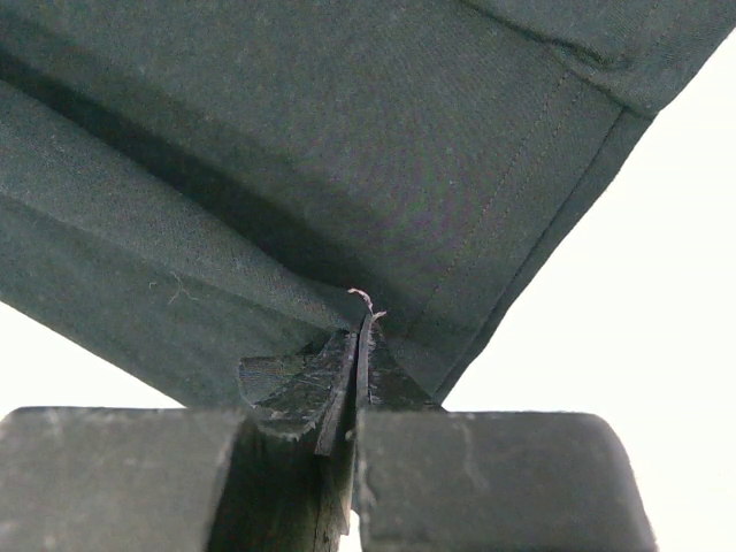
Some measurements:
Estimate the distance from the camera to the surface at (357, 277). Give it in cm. Approx. 16.7 centimetres.
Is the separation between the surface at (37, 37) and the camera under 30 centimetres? Yes.
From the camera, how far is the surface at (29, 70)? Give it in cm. Approx. 15.5 centimetres.
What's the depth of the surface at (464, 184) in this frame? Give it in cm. Approx. 15.2 centimetres.
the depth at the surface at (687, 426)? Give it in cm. Approx. 17.5 centimetres.
